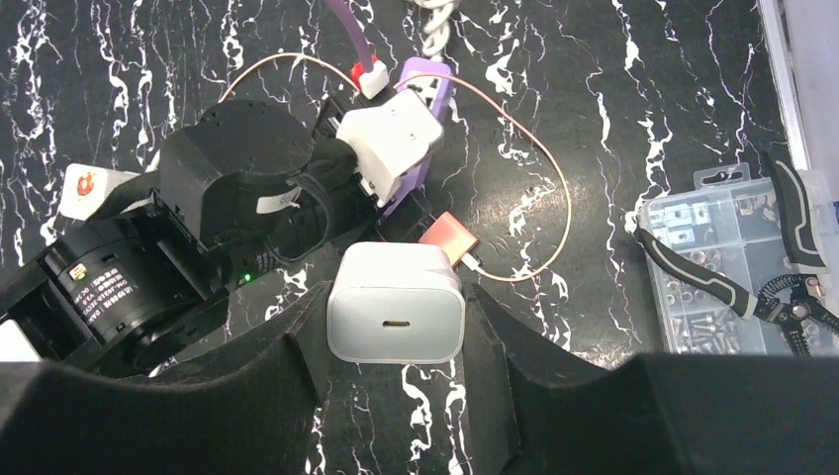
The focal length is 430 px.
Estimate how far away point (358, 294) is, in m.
0.127
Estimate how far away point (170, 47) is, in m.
0.529
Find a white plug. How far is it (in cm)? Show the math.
Position in the image: (392, 133)
Edge pixels: (358, 165), (427, 108)
Size in pixels = sqrt((427 - 358)^2 + (165 - 108)^2) = 89 px
Real size ≈ 6.0 cm
Distance = focal length * real size / size in pixels = 430 * 6.0 / 89 = 29.0 cm
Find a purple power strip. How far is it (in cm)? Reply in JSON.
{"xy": [432, 88], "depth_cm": 41.4}
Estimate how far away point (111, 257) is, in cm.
21.9
